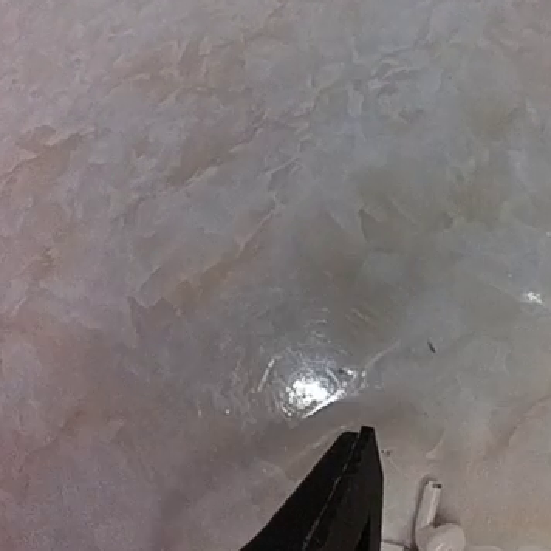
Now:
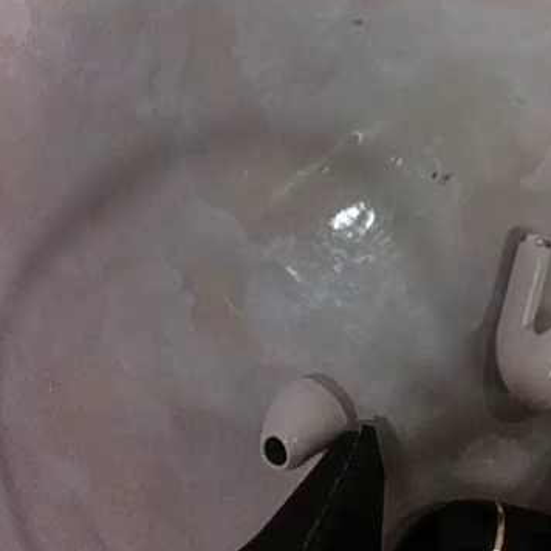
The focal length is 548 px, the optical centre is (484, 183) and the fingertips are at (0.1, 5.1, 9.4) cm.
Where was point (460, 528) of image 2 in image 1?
out of view
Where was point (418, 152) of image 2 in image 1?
[374, 440]
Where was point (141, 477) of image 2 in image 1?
out of view
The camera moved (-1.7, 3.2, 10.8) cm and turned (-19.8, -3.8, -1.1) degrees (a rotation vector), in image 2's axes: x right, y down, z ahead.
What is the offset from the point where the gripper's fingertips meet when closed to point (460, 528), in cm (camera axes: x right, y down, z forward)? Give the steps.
Match in image 1: out of view, so can't triangulate
Depth ~ 8.7 cm
Right of the camera ~ -0.4 cm
Down from the camera ~ 6.3 cm
From the fingertips = (right, down, depth) - fingertips = (-0.4, 6.3, 8.7) - (0.1, 5.1, 9.4) = (-0.5, 1.2, -0.7) cm
Is that point where the fingertips would close? yes
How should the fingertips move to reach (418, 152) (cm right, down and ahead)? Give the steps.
Match in image 1: (374, 440)
Lens distortion: too large to triangulate
Depth ~ 10.4 cm
Right of the camera = (x - centre x) * depth / focal length = (418 - 484) * 10.4 / 548 = -1.3 cm
Down from the camera = (y - centre y) * depth / focal length = (152 - 183) * 10.4 / 548 = -0.6 cm
From the fingertips = (right, down, depth) - fingertips = (-1.3, -0.6, 10.4) - (0.1, 5.1, 9.4) = (-1.4, -5.7, 1.0) cm
Is that point where the fingertips would close? no
